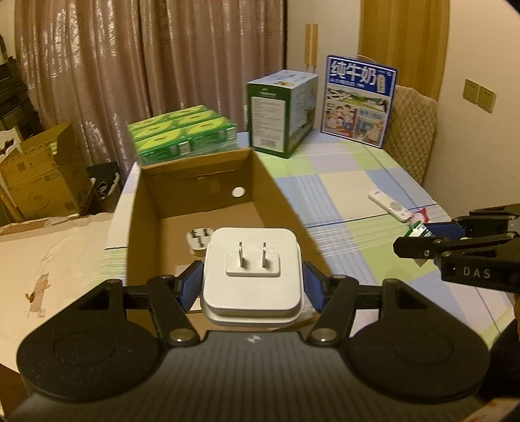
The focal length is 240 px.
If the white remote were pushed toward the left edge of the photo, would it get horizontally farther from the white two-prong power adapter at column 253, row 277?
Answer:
no
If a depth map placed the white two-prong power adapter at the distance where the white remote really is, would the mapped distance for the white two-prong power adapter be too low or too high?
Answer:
too high
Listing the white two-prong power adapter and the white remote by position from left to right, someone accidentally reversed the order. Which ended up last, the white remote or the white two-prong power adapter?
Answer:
the white two-prong power adapter
